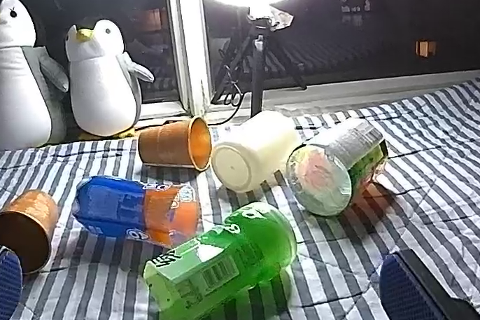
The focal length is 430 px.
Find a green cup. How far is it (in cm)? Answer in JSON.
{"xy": [222, 264], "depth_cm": 32.4}
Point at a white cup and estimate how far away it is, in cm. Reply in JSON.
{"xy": [253, 159], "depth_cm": 49.8}
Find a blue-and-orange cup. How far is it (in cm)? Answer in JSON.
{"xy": [138, 209], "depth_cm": 41.7}
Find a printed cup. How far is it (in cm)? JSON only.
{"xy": [334, 173], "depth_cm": 42.7}
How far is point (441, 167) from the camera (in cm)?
50.1
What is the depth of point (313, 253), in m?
0.394
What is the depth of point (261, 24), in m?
0.725
